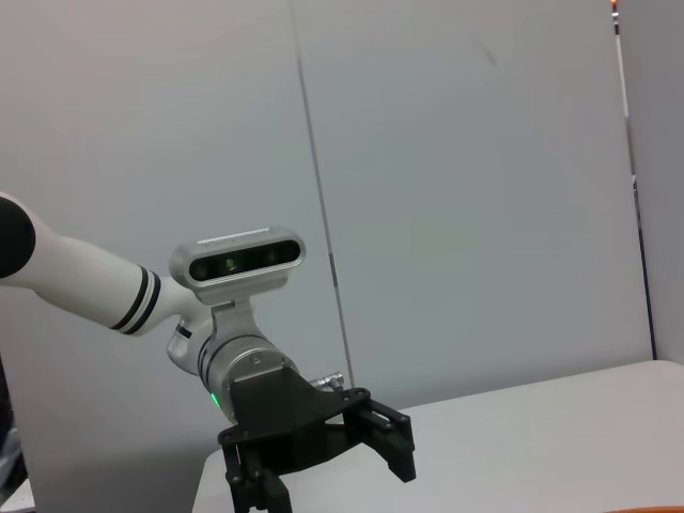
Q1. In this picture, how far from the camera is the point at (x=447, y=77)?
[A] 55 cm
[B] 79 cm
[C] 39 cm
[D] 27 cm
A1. [B]

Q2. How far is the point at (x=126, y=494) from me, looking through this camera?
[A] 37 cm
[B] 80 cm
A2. [B]

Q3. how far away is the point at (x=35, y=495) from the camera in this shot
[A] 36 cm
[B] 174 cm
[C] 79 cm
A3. [C]

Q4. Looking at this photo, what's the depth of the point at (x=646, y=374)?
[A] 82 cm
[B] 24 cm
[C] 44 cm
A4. [A]

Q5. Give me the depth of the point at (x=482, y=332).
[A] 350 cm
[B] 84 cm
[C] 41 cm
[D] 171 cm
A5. [B]

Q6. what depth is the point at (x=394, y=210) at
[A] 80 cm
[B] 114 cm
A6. [A]

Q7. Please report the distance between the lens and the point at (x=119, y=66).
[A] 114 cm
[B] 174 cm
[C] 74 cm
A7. [C]

